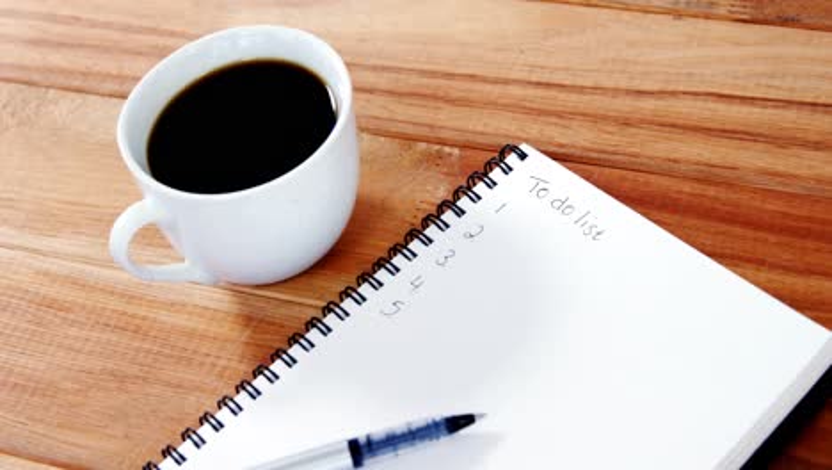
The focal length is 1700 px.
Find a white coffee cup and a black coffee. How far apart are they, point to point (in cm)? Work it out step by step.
White coffee cup: pixel (251, 212), depth ≈ 63.3 cm
Black coffee: pixel (240, 127), depth ≈ 67.0 cm
Difference across the image ≈ 3.5 cm
Depth difference = 67.0 - 63.3 = 3.7 cm
Straight-line distance = sqrt(difference across the image^2 + depth difference^2) = sqrt(3.5^2 + 3.7^2) = 5.1 cm
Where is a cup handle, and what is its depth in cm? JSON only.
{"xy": [148, 271], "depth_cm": 66.4}
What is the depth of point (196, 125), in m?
0.676
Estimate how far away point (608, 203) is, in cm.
67.3
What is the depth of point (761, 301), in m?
0.631
